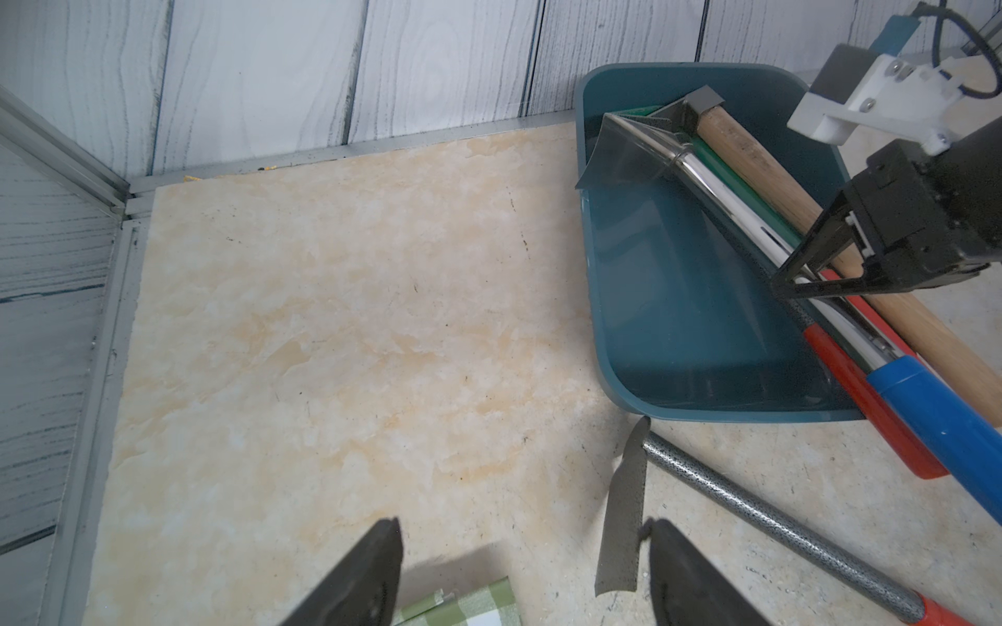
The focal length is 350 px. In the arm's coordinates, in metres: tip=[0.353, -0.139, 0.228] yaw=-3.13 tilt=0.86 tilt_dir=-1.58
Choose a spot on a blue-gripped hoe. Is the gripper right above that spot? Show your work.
Blue-gripped hoe: at (726, 202)
Going straight down, the gripper lands at: (506, 502)
Error right in the picture ≈ 0.189 m
Error up in the picture ≈ 0.225 m
Picture right, in the arm's axes = (cos(yaw), sin(yaw)) = (cos(-3.13), sin(-3.13)) = (-1.000, -0.012)
Picture up, in the arm's axes = (-sin(yaw), cos(yaw)) = (0.012, -1.000)
Move = error right × picture right + error up × picture up = 0.189 × (-1.000, -0.012) + 0.225 × (0.012, -1.000) = (-0.186, -0.227) m
Target = tip + move = (0.353, -0.139) + (-0.186, -0.227) = (0.167, -0.366) m
Distance to move = √((-0.186)² + (-0.227)²) = 0.293 m
Lined up (within 0.02 m)? 0.293 ≥ 0.02, so no
